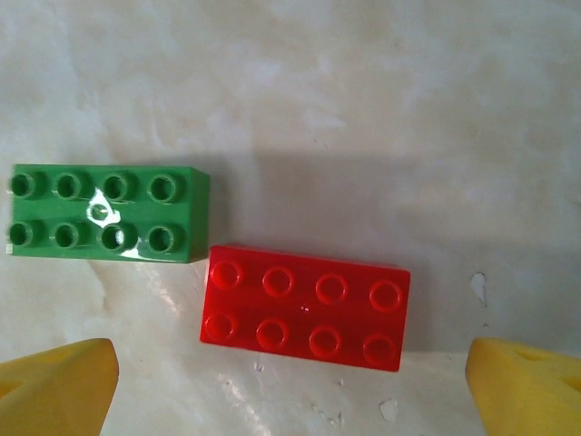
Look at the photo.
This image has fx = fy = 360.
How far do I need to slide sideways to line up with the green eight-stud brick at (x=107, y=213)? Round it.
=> 0.06 m to the left
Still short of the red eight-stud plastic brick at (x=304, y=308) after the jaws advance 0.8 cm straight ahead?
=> yes
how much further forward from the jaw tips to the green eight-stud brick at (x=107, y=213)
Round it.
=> about 0.04 m
